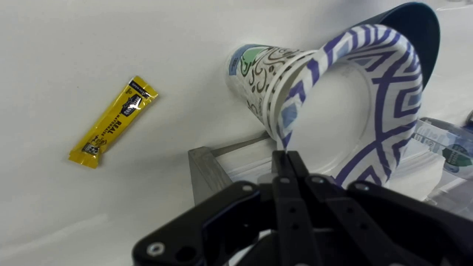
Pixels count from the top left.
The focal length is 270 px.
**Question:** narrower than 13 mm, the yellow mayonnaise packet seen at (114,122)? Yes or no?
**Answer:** No.

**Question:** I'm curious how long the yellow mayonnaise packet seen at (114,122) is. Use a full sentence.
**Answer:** The estimated length of the yellow mayonnaise packet seen at (114,122) is 110 mm.

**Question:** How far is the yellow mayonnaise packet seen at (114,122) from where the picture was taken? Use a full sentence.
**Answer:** The yellow mayonnaise packet seen at (114,122) lies at roughly 278 mm from the camera.

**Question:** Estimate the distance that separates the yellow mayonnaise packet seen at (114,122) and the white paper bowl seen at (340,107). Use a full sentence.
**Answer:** In the real scene, the yellow mayonnaise packet seen at (114,122) and the white paper bowl seen at (340,107) are separated by 220 mm, point to point.

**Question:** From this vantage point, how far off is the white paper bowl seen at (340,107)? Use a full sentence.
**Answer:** The distance from the camera to the white paper bowl seen at (340,107) comes out to 233 mm.

